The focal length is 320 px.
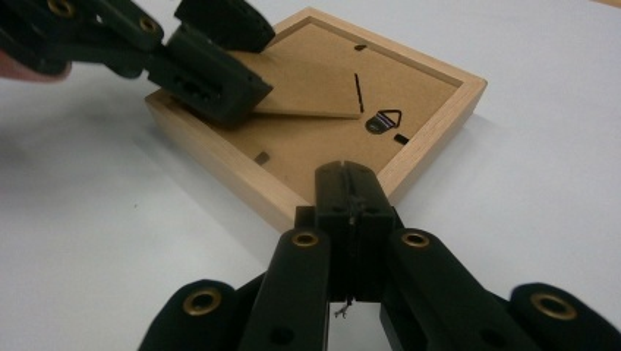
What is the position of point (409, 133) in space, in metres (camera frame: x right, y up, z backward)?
(0.044, 0.018, -0.141)

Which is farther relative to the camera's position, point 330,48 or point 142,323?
point 330,48

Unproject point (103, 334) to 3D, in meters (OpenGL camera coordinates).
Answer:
(-0.077, -0.060, -0.118)

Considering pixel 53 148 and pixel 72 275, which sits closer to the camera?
pixel 72 275

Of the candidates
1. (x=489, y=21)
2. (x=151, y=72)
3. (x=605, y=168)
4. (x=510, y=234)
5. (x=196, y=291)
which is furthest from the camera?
(x=489, y=21)

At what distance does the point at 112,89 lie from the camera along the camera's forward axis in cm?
20.5

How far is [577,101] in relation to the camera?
0.192 metres

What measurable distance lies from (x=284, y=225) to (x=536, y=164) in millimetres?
136

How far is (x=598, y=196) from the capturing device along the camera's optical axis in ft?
0.497

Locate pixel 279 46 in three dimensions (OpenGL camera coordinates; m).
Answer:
(-0.018, 0.075, -0.185)

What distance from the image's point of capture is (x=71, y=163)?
0.552 feet

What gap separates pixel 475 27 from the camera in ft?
0.808

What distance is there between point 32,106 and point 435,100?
237 millimetres

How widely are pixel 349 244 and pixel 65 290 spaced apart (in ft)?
0.410

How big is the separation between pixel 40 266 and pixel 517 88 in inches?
10.71

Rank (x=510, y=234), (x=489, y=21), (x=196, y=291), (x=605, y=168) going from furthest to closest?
(x=489, y=21) > (x=605, y=168) > (x=510, y=234) > (x=196, y=291)

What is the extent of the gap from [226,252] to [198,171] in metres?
0.049

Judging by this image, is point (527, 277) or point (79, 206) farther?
point (79, 206)

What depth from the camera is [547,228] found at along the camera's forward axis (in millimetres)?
142

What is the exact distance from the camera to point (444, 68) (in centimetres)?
16.3

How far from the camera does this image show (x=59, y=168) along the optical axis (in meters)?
0.166

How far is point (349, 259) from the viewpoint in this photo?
0.248 ft

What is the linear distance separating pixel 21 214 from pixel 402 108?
7.37 inches
